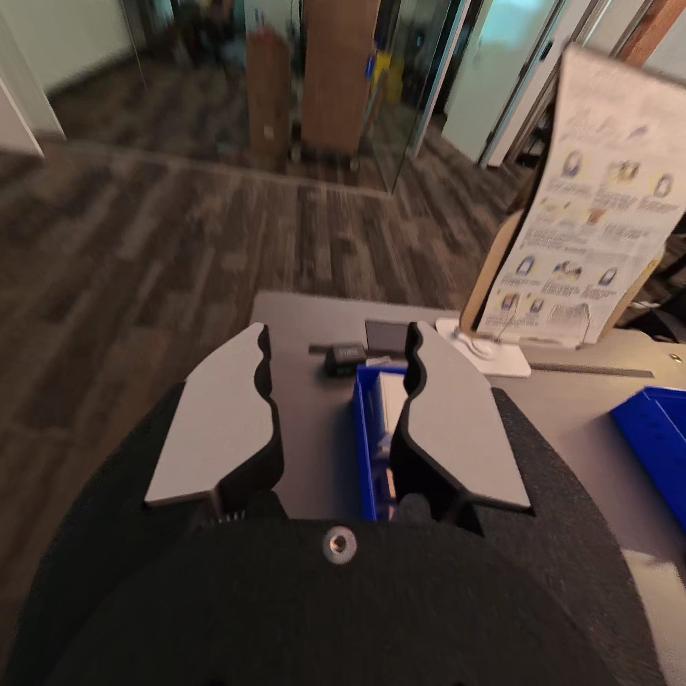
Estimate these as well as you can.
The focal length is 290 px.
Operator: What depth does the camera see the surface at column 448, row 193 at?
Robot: 309.1cm
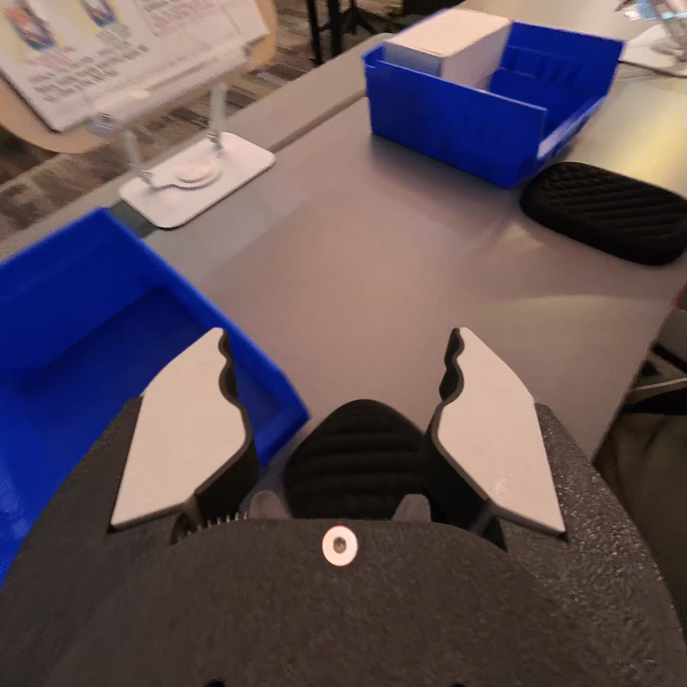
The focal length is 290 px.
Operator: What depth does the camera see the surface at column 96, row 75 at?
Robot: 29.0cm
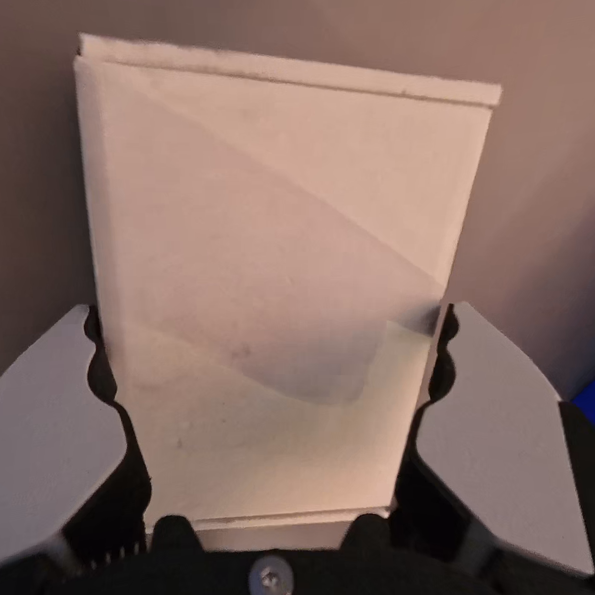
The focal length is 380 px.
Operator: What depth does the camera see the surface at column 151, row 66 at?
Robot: 8.9cm
